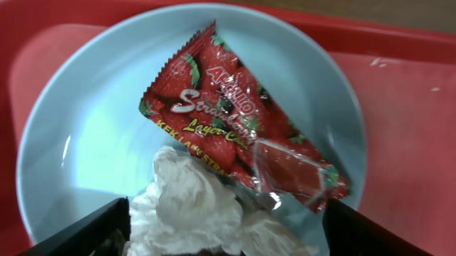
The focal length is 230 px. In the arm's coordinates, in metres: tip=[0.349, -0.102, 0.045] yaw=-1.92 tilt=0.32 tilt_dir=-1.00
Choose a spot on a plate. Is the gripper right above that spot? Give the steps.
Plate: pixel (90, 143)
Where the gripper would land: (220, 194)
Offset right in the picture ≈ -0.066 m
Offset up in the picture ≈ 0.020 m
Picture right, in the arm's axes = (cos(yaw), sin(yaw)) = (cos(-1.92), sin(-1.92)) = (-0.342, -0.940)
Picture up, in the arm's axes = (-sin(yaw), cos(yaw)) = (0.940, -0.342)
Move = offset right * picture right + offset up * picture up = -0.066 * (-0.342, -0.940) + 0.020 * (0.940, -0.342) = (0.041, 0.055) m
Goal = tip + move = (0.349, -0.102) + (0.041, 0.055) = (0.390, -0.047) m
Length of the move = sqrt(0.041^2 + 0.055^2) = 0.069 m
Lined up (within 0.02 m)? 0.069 >= 0.02, so no
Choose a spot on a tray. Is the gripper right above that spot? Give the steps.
Tray: pixel (396, 60)
Where the gripper would land: (220, 194)
Offset right in the picture ≈ 0.122 m
Offset up in the picture ≈ 0.067 m
Picture right, in the arm's axes = (cos(yaw), sin(yaw)) = (cos(-1.92), sin(-1.92)) = (-0.342, -0.940)
Picture up, in the arm's axes = (-sin(yaw), cos(yaw)) = (0.940, -0.342)
Move = offset right * picture right + offset up * picture up = 0.122 * (-0.342, -0.940) + 0.067 * (0.940, -0.342) = (0.021, -0.138) m
Goal = tip + move = (0.349, -0.102) + (0.021, -0.138) = (0.370, -0.240) m
Length of the move = sqrt(0.021^2 + (-0.138)^2) = 0.140 m
Lined up (within 0.02 m)? 0.140 >= 0.02, so no
